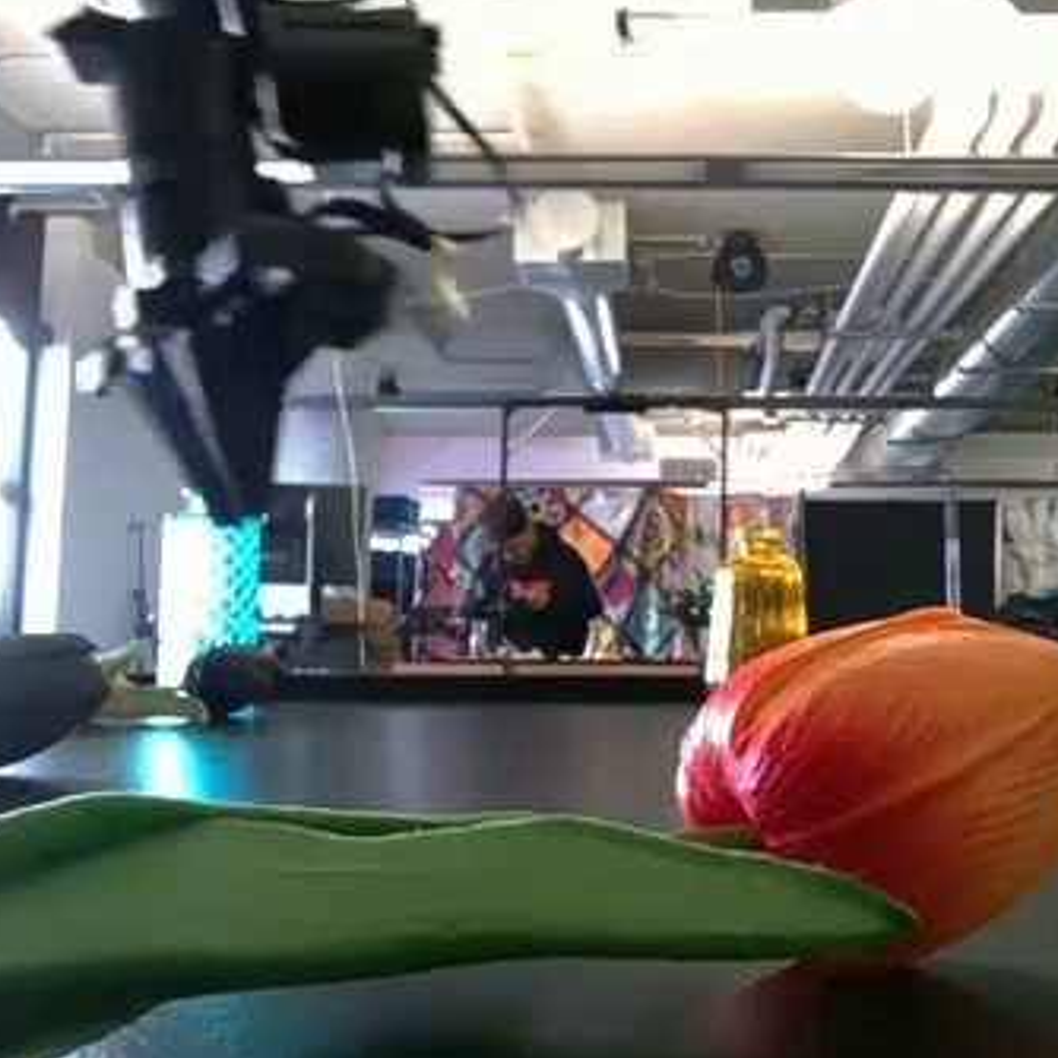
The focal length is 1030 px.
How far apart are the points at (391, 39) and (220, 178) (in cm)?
9.7
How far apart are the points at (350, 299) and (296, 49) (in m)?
0.120
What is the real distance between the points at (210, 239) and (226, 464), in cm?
9.4
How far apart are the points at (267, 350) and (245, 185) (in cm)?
7.3
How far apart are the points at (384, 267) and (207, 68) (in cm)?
10.4
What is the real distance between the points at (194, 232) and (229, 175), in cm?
3.0
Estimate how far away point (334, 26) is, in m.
0.462
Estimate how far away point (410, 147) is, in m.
0.468
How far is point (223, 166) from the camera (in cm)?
42.9
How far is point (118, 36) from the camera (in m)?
0.430
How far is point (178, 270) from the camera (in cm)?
41.5
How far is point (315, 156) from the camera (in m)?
0.461
